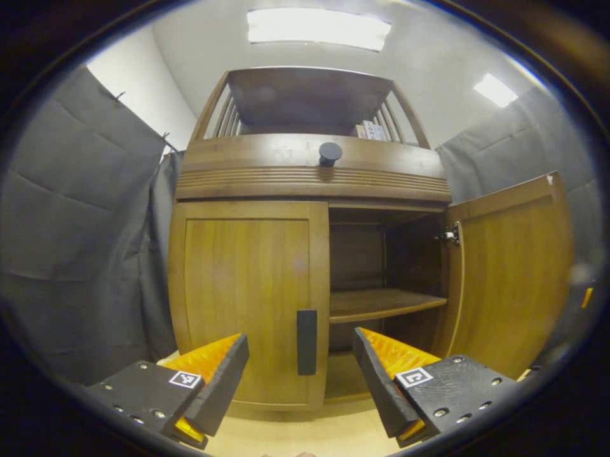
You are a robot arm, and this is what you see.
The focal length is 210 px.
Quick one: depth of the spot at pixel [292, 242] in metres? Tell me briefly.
It's about 0.367 m away.

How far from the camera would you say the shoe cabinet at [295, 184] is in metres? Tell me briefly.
Maybe 0.384 m.

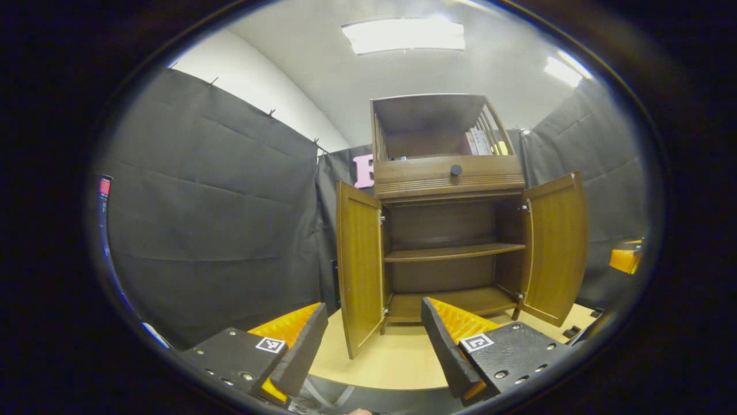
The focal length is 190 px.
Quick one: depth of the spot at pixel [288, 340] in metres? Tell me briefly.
It's about 0.066 m away.

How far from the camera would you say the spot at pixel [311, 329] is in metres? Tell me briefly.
Maybe 0.083 m.

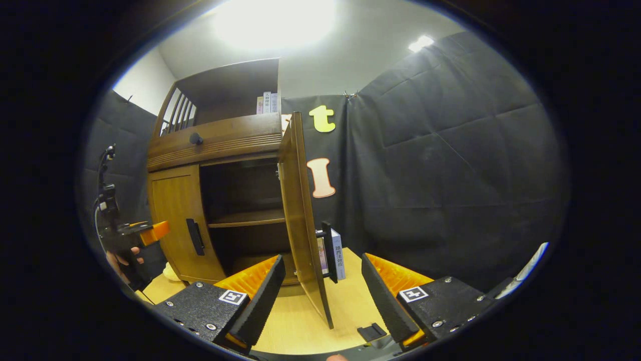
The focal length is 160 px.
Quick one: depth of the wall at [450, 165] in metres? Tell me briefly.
It's about 0.474 m away.

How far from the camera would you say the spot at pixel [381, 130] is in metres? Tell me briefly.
Maybe 0.842 m.

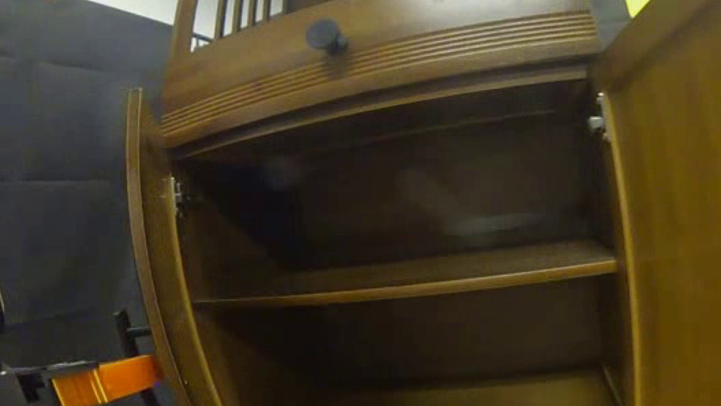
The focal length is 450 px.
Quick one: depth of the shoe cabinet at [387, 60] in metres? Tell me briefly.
It's about 0.451 m away.

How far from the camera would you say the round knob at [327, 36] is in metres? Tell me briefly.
Maybe 0.439 m.

